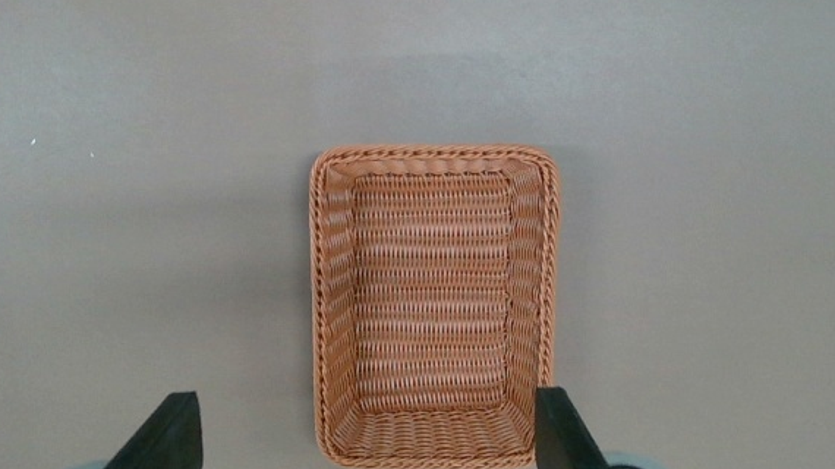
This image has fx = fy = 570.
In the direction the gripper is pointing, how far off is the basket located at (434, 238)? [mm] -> The fingertips would draw level with the basket after a forward move of 439 mm.
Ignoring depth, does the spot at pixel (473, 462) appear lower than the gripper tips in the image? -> Yes.
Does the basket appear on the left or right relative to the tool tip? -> With the gripper as reference, the basket sits to the right.
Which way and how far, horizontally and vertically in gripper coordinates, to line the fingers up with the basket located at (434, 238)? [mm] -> The sideways and vertical offset from the gripper's axis to the basket located at (434, 238) is 45 mm to the right and 39 mm down.
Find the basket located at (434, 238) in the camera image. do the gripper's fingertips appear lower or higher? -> The gripper's fingertips are lower in the camera image.
